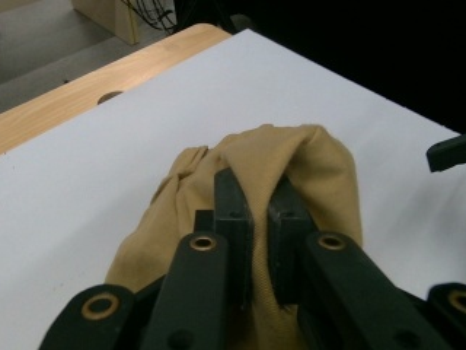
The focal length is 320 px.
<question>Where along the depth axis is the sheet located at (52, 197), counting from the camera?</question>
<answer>29.9 centimeters</answer>
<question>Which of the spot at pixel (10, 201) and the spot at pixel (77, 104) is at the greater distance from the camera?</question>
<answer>The spot at pixel (77, 104)</answer>
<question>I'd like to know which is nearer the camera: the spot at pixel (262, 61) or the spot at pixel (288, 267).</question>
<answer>The spot at pixel (288, 267)</answer>
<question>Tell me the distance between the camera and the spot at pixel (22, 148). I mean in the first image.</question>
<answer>33.3 centimeters</answer>
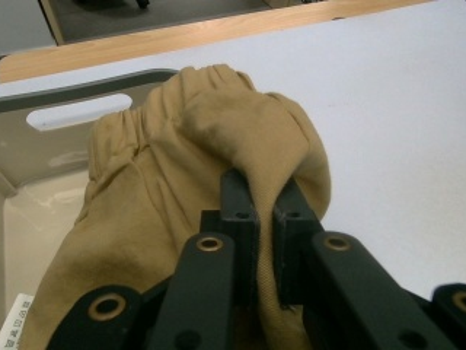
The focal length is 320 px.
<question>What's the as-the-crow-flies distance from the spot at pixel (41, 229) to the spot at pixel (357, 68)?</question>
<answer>43.5 centimeters</answer>
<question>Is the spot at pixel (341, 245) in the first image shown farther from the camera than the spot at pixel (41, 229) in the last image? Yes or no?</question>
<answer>No</answer>
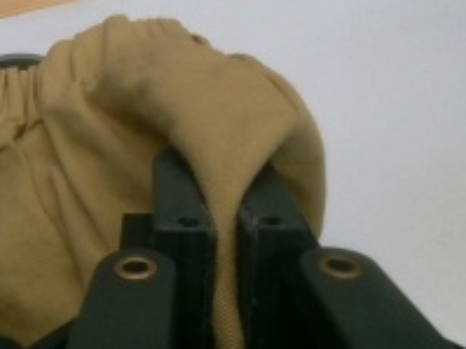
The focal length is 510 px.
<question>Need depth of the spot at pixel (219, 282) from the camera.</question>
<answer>8.5 centimeters</answer>
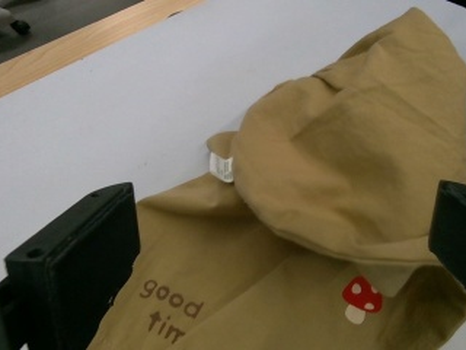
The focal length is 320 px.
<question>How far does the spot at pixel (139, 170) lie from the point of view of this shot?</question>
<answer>27.1 centimeters</answer>
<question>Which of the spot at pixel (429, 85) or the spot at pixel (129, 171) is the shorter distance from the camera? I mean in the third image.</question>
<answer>The spot at pixel (129, 171)</answer>
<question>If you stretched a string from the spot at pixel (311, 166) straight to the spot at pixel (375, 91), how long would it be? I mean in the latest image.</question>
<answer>5.3 centimeters</answer>
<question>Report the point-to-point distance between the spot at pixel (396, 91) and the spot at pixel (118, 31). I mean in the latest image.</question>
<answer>38.6 centimeters</answer>
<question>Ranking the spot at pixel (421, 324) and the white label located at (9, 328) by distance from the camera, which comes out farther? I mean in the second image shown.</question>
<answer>The white label located at (9, 328)</answer>
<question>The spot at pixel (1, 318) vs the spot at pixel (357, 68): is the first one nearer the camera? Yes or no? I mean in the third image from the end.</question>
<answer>Yes</answer>
